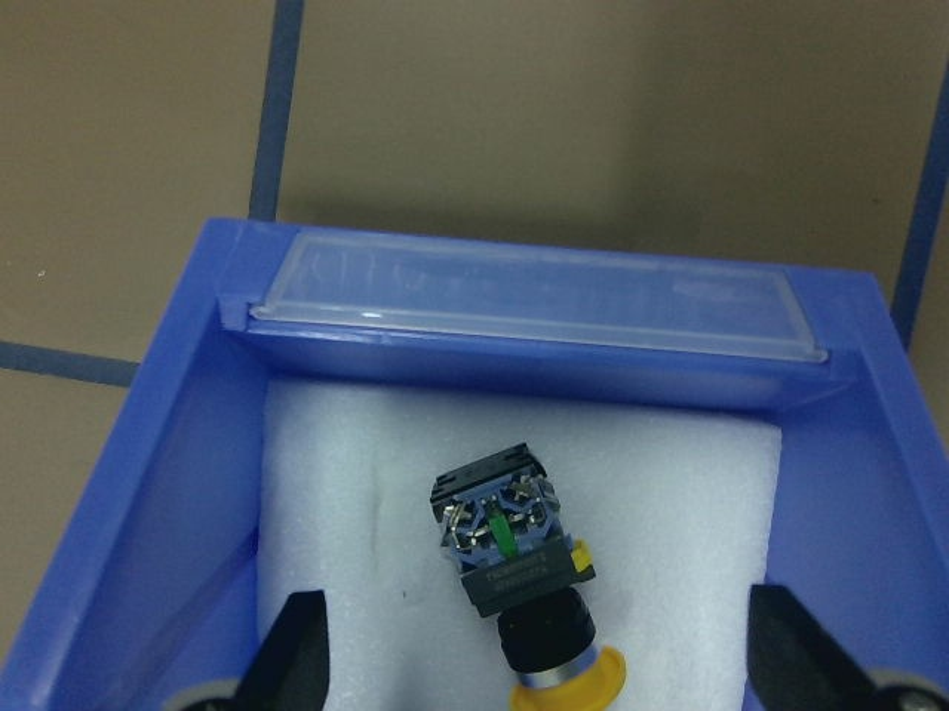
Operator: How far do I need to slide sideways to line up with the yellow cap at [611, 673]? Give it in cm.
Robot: 2.9cm to the right.
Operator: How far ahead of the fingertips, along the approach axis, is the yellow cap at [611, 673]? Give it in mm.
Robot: 47mm.
